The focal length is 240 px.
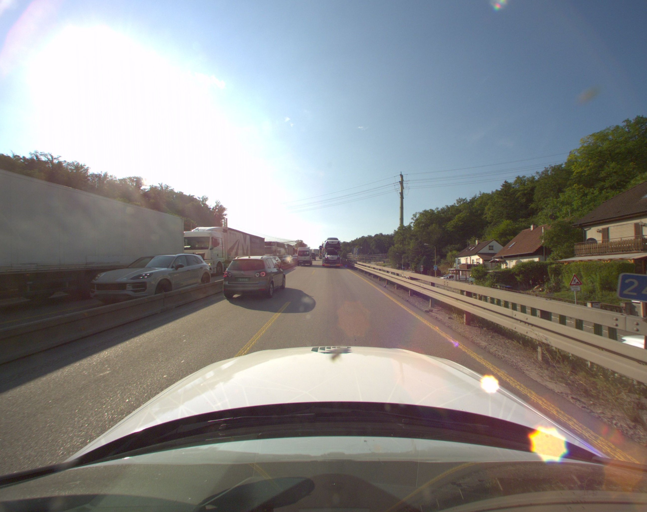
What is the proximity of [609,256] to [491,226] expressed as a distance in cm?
5560

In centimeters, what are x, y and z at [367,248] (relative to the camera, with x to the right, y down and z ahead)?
(381, -62, 2369)

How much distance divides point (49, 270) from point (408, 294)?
487 inches

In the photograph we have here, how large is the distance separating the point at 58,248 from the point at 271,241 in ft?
106

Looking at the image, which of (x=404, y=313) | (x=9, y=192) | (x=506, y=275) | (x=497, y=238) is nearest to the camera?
(x=404, y=313)

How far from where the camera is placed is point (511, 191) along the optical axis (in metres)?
65.5

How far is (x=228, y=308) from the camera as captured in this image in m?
7.29

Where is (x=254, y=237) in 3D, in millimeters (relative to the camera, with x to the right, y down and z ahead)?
(-8894, -1998, 29498)

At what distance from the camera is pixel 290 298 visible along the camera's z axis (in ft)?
28.7

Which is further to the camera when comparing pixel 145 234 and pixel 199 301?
pixel 145 234

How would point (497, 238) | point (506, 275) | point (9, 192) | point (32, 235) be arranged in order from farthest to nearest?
point (497, 238)
point (506, 275)
point (32, 235)
point (9, 192)

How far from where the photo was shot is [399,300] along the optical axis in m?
8.36

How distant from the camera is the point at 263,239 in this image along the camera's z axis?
1325 inches

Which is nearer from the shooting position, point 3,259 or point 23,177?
point 3,259

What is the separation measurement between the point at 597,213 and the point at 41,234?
37611mm

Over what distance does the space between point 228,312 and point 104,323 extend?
2.54 metres

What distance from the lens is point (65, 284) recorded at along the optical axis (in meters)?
8.78

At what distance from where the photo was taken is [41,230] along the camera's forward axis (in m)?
7.56

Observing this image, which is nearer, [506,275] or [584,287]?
[584,287]

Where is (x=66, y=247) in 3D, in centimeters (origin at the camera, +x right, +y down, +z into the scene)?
(-894, -23, 827)

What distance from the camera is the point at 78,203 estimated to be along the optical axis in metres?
8.68

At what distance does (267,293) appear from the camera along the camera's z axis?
8519 mm

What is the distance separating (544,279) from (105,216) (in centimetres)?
3663
